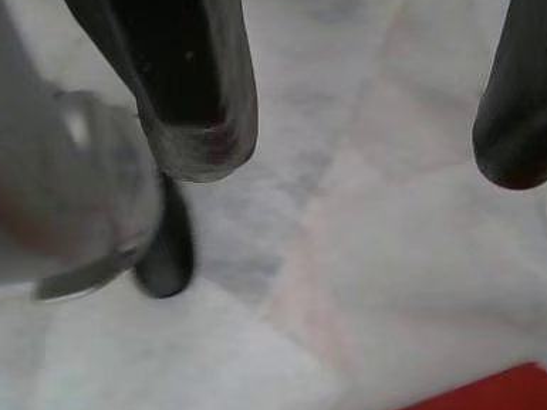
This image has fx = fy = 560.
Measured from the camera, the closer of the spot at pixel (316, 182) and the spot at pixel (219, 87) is the spot at pixel (219, 87).
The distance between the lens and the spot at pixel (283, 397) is 58.4 cm.
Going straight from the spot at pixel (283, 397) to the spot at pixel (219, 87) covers 55.8 cm.
